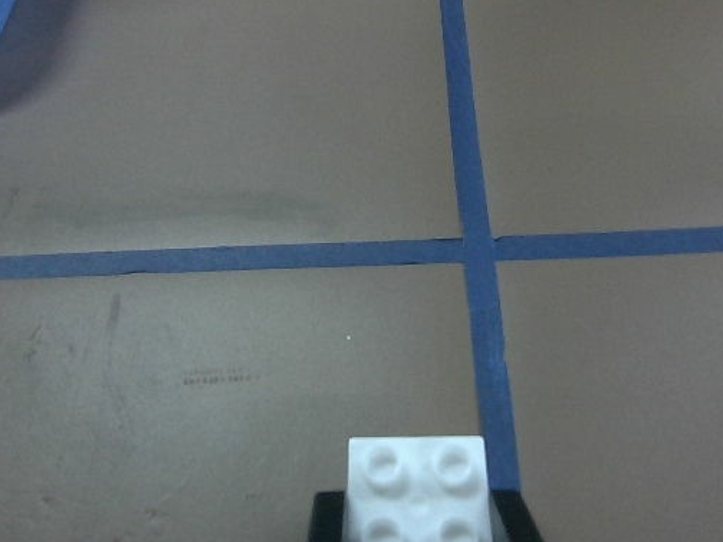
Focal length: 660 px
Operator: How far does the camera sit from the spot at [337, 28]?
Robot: 29.6 cm.
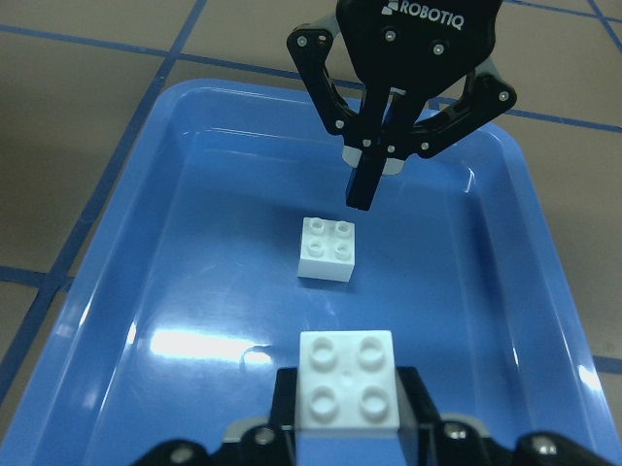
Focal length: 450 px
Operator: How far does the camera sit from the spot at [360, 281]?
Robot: 27.9 cm.
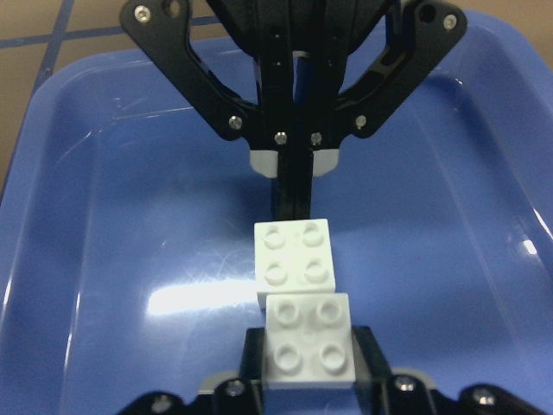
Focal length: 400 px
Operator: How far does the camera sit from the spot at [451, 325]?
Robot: 16.6 cm.
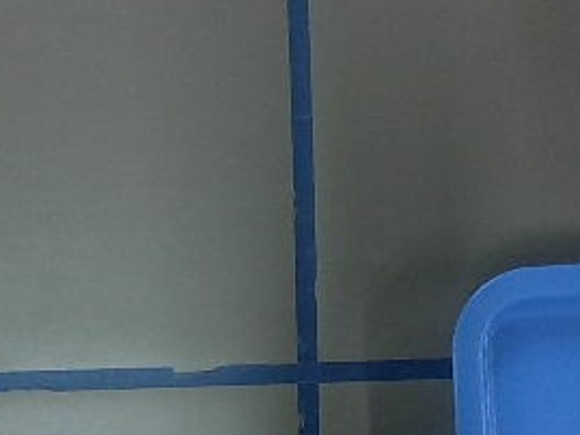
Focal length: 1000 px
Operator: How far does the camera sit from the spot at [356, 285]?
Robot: 48.1 cm.
